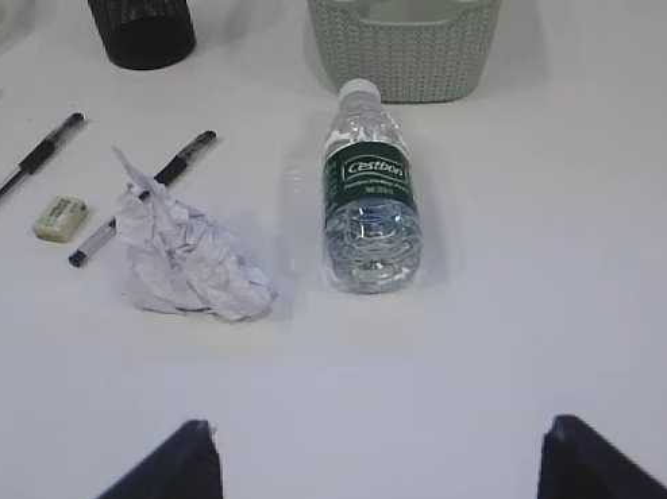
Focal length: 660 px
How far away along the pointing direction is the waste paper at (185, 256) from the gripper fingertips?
26.5 cm ahead.

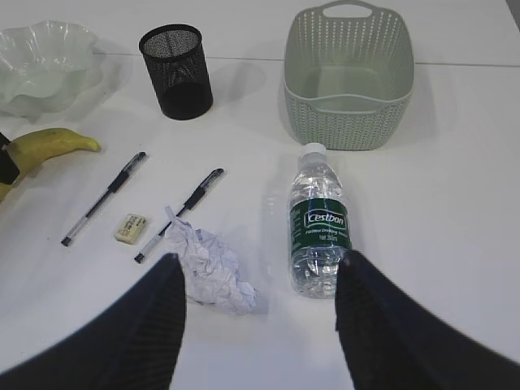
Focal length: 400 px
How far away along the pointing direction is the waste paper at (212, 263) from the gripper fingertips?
20.3 cm ahead.

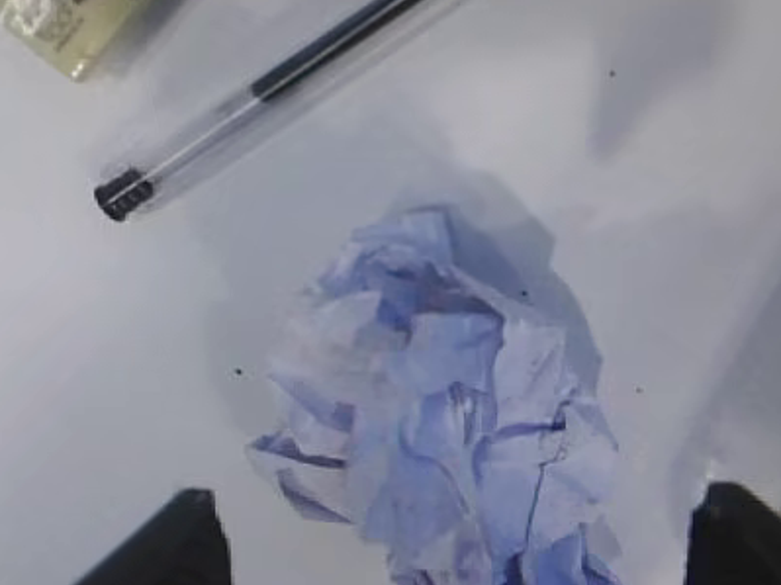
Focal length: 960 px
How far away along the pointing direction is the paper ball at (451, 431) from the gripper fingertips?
3.2 cm ahead.

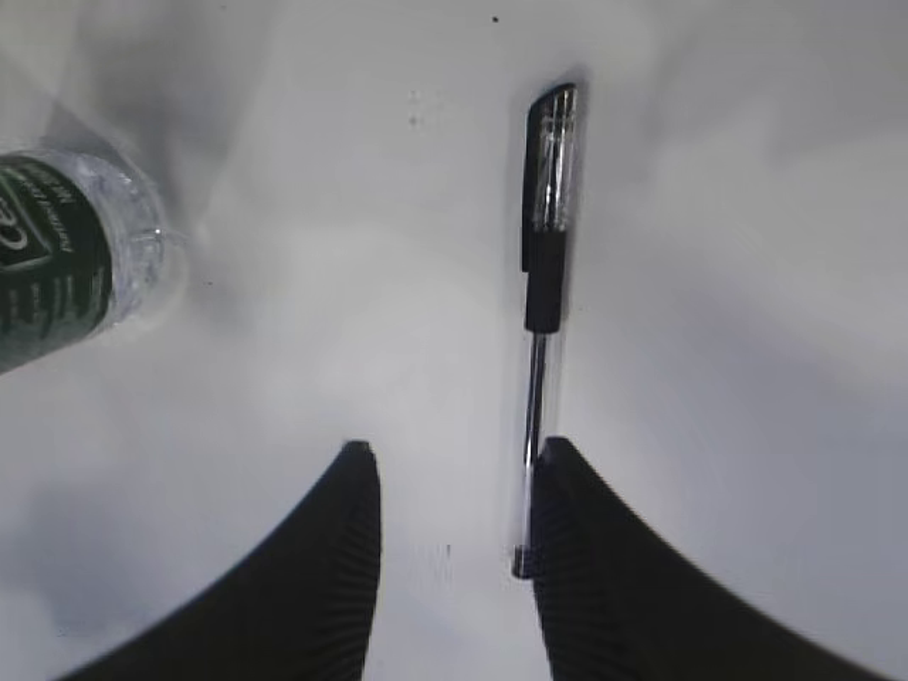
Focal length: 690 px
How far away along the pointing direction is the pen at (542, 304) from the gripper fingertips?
8.2 cm ahead.

